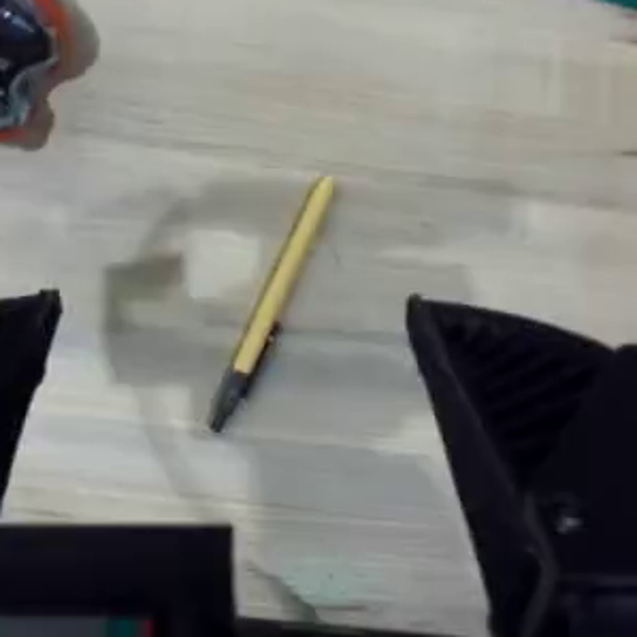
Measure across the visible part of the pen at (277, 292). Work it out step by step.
Real size ≈ 14.7 cm
Edge pixels: (216, 432), (329, 177)
Size in pixels = √((329 − 216)² + (432 − 177)²) = 279 px
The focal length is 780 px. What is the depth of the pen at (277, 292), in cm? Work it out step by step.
Distance = focal length × real size ÷ size in pixels = 780 × 14.7 ÷ 279 = 41.1 cm
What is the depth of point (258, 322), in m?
0.41
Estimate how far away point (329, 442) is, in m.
0.42
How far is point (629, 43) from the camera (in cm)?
42.3
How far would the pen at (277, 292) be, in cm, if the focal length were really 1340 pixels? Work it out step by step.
Distance = focal length × real size ÷ size in pixels = 1340 × 14.7 ÷ 279 = 70.6 cm
